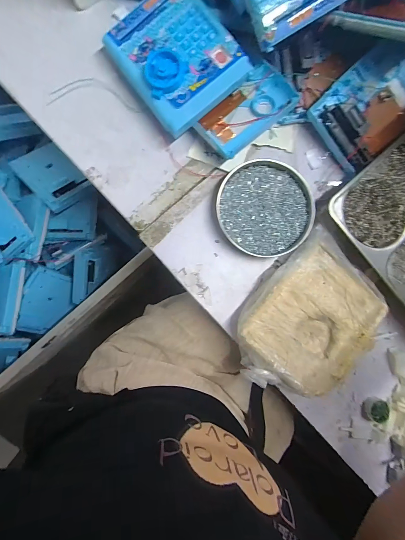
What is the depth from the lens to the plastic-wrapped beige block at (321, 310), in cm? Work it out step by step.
Edges: (353, 265), (252, 373)
Real size parallel to the image plane ≈ 20.7 cm
Size in the image = √((353 − 252)² + (373 − 265)²) = 148 px
Focal length ≈ 270 px
Depth = focal length × real size / size in the image = 270 × 20.7 / 148 = 37.8 cm
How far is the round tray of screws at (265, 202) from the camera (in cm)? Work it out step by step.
Edges: (214, 208), (316, 208)
Real size parallel to the image plane ≈ 14.6 cm
Size in the image = 316 − 214 = 102 px
Depth = focal length × real size / size in the image = 270 × 14.6 / 102 = 38.6 cm
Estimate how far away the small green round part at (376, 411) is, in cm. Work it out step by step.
Edges: (360, 411), (389, 411)
Real size parallel to the image plane ≈ 4.2 cm
Size in the image = 389 − 360 = 29 px
Depth = focal length × real size / size in the image = 270 × 4.2 / 29 = 39.1 cm
